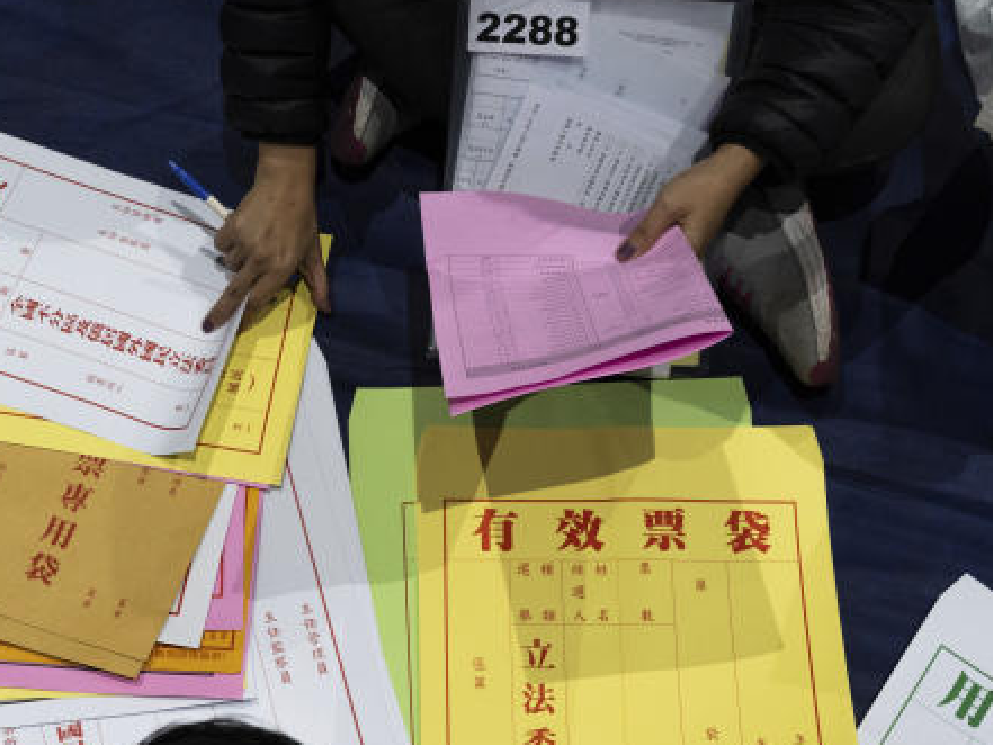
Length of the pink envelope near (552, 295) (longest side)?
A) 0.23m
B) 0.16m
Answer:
A) 0.23m
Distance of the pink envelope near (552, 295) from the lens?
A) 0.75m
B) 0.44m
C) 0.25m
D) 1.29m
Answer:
D) 1.29m
